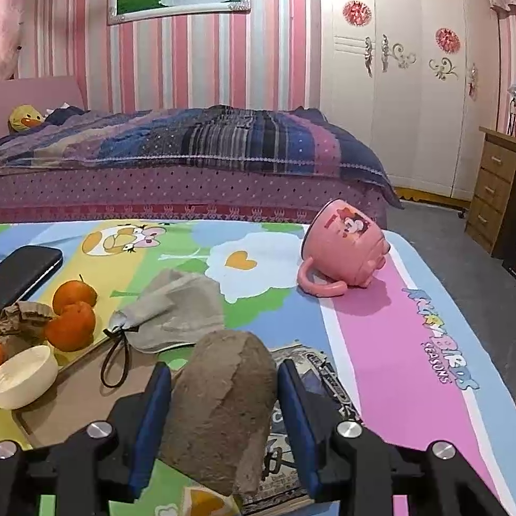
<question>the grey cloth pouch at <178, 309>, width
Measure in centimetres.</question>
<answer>8.9</answer>
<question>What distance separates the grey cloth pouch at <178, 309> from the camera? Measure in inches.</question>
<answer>9.8</answer>
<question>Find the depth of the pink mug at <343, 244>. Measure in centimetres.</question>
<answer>29.2</answer>
